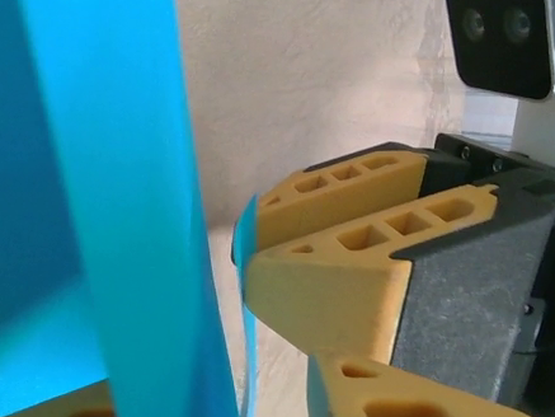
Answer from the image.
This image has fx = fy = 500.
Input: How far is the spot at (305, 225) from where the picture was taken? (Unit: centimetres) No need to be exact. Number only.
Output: 15
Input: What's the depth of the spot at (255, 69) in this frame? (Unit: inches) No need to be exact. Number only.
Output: 6
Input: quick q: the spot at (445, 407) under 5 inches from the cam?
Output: yes
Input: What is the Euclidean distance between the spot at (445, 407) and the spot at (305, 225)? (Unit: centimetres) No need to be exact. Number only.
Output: 8
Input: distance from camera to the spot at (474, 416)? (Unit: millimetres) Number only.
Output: 68
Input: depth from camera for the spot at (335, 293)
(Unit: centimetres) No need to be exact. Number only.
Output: 11
